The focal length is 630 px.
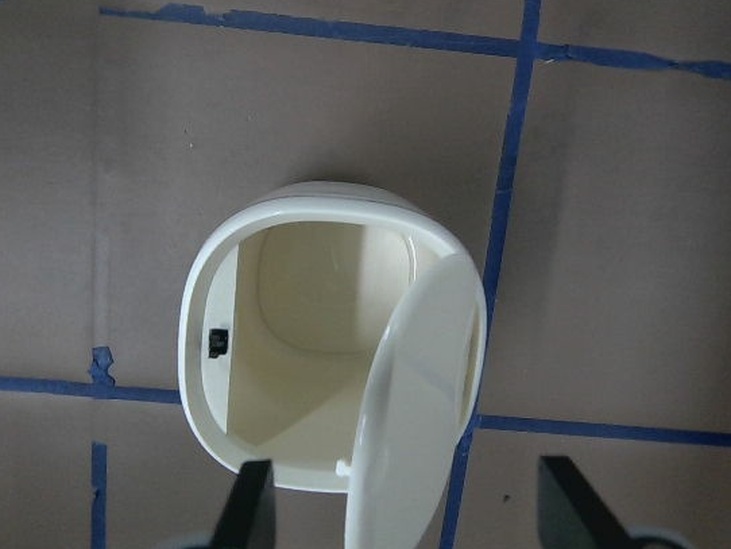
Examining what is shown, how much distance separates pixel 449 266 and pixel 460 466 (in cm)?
23.1

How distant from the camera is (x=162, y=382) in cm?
40.9

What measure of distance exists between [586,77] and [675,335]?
178 millimetres

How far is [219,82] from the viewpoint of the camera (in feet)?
1.204

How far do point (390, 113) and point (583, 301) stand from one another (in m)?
0.172

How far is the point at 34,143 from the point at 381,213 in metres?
0.244

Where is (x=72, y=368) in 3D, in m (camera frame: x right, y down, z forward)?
(-0.190, 0.061, 0.405)

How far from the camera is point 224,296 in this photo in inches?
10.21

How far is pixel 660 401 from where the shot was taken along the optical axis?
0.425 metres

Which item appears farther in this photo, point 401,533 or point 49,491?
point 49,491

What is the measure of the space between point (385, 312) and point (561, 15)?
0.206 m

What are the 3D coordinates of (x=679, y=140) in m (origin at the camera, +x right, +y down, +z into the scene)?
(0.192, -0.082, 0.384)

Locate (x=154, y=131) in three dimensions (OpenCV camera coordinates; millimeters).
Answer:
(-126, -86, 372)

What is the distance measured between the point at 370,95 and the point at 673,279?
0.743ft

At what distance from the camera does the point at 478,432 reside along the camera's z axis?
1.399 feet

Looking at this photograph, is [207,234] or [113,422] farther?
[113,422]

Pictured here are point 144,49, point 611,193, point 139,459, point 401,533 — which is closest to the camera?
point 401,533

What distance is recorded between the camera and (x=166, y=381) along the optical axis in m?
0.409

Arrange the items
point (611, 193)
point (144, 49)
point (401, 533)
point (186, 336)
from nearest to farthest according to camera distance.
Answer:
point (401, 533), point (186, 336), point (144, 49), point (611, 193)

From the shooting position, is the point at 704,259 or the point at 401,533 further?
the point at 704,259

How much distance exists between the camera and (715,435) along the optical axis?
0.433 m

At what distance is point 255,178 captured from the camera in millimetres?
380

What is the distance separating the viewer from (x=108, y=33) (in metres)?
0.358
